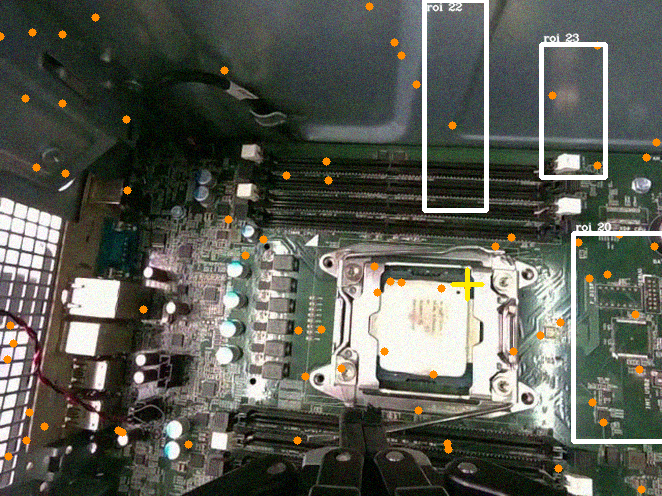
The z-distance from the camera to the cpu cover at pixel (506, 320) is 7.2 inches.
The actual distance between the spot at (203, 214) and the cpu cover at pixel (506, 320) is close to 6.2 inches.
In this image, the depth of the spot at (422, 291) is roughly 7.4 inches.
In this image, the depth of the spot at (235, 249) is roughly 8.2 inches.
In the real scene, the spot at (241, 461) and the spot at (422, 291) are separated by 4.4 inches, point to point.
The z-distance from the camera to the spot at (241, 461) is 7.2 inches.
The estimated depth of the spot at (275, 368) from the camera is 7.5 inches.
